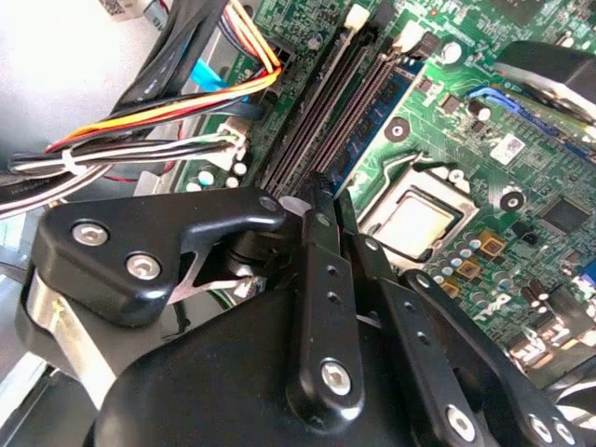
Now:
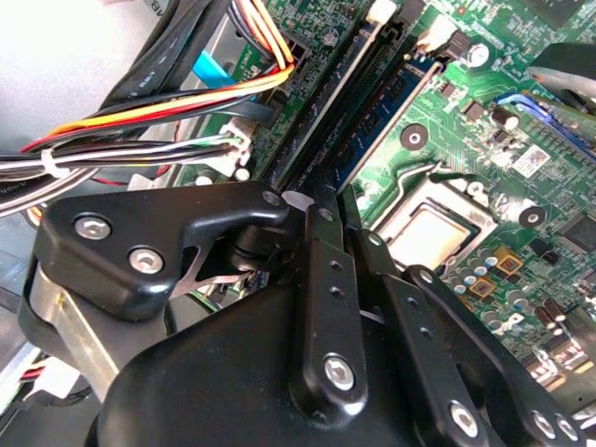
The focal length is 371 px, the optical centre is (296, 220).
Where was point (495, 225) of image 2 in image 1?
[477, 210]
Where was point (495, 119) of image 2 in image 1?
[471, 111]
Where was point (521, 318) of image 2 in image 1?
[509, 298]
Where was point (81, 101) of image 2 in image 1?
[94, 107]
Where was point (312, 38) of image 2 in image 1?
[299, 43]
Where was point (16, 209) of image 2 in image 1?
[39, 203]
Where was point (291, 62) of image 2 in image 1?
[277, 66]
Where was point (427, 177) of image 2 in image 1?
[411, 166]
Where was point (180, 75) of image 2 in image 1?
[179, 82]
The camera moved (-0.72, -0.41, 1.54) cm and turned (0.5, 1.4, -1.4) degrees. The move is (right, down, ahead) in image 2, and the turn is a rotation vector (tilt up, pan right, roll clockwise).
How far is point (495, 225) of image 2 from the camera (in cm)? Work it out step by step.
In image 1: (477, 210)
Lens distortion: small
Corrected for the turn = (477, 210) rotated by (-0.5, -1.4, 1.4) degrees = (466, 218)
Shift in x = 466 - 495 = -29 px
Pixels from centre = 466 - 296 = 170 px
Depth = (focal length * move right - pixels from centre * move ahead) / shift = (371 * (-0.72) - 170 * 1.54) / (-29) = (-267.12 - 261.8) / (-29) = -528.92 / (-29) = 18.2 cm
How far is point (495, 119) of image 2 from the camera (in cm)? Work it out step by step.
In image 1: (471, 111)
Lens distortion: small
Corrected for the turn = (471, 111) rotated by (-0.5, -1.4, 1.4) degrees = (462, 120)
Shift in x = 462 - 495 = -33 px
Pixels from centre = 462 - 296 = 166 px
Depth = (focal length * move right - pixels from centre * move ahead) / shift = (371 * (-0.72) - 166 * 1.54) / (-33) = (-267.12 - 255.64) / (-33) = -522.76 / (-33) = 15.8 cm
